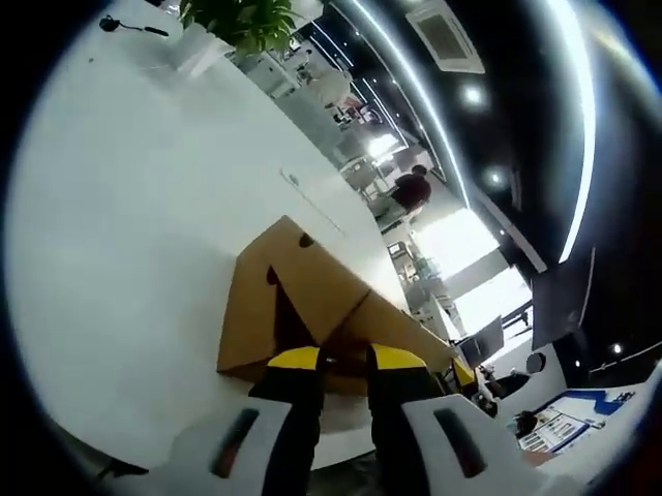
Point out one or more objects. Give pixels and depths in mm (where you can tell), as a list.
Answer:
- potted plant (242, 21)
- person (414, 188)
- white table (124, 207)
- brown cardboard shoe box (248, 310): 175 mm

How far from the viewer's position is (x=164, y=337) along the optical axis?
131 mm

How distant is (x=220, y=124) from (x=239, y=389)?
0.49m

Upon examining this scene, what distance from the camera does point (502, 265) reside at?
13.013 ft

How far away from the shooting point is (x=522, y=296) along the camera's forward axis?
11.026 ft

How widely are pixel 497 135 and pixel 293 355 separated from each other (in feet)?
13.22

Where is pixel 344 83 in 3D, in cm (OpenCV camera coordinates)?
(3.6, -201.0, 203.6)

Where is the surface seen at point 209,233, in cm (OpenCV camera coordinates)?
(-16.6, -2.4, 23.8)

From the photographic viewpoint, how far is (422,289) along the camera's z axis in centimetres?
255.4

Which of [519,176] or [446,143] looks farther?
[446,143]

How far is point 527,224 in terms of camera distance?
323.2 cm

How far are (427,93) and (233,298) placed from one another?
4.77 metres

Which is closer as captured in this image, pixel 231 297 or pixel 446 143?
pixel 231 297

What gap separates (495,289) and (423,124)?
432.0 cm

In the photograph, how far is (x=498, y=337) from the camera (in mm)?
800

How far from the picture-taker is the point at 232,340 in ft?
0.56

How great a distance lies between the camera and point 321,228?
1.791ft

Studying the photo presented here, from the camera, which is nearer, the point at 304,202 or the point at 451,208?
the point at 304,202
